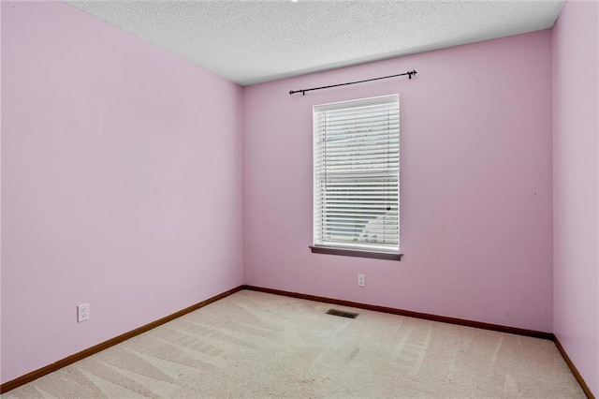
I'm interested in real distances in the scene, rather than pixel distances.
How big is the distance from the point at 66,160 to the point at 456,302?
11.1 feet

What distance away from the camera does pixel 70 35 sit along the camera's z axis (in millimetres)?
2389

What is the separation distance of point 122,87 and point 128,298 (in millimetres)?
1756

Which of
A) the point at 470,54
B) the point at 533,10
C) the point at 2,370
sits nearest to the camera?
the point at 2,370

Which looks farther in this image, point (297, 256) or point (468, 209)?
point (297, 256)

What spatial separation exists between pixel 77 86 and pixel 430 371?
10.5ft

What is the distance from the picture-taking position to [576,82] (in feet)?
7.12

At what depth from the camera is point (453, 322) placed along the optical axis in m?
3.06

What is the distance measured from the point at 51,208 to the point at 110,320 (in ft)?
3.28

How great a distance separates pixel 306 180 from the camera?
3816 millimetres

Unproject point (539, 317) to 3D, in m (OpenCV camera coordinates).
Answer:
(1.99, 0.97, 2.77)

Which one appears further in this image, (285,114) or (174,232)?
(285,114)

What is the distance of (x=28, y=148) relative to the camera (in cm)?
216

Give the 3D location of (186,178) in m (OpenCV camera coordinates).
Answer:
(-1.15, -0.21, 3.41)

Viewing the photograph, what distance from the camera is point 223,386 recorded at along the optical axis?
2076 millimetres

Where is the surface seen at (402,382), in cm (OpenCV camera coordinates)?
(65, 116, 212)

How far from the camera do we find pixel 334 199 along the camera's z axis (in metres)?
3.73

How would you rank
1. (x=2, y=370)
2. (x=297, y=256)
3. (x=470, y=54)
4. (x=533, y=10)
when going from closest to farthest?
(x=2, y=370)
(x=533, y=10)
(x=470, y=54)
(x=297, y=256)

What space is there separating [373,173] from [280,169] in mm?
1117

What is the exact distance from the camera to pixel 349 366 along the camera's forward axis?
2309 mm

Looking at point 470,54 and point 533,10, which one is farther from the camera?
point 470,54

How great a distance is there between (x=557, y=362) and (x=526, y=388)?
51 cm

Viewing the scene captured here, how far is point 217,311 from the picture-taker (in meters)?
3.43
